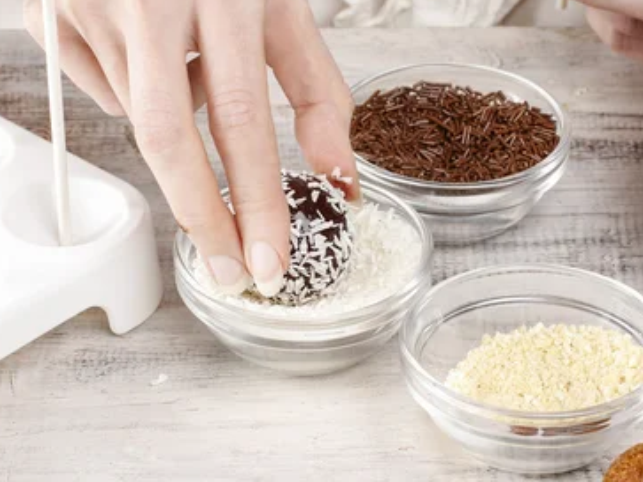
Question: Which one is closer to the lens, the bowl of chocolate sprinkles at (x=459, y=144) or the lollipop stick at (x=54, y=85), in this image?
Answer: The lollipop stick

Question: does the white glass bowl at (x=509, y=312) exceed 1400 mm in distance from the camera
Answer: No

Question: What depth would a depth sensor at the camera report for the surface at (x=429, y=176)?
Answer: 643 mm

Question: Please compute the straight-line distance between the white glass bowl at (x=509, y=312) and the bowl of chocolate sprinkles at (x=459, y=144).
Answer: 85 mm

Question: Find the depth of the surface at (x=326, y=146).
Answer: 601 mm

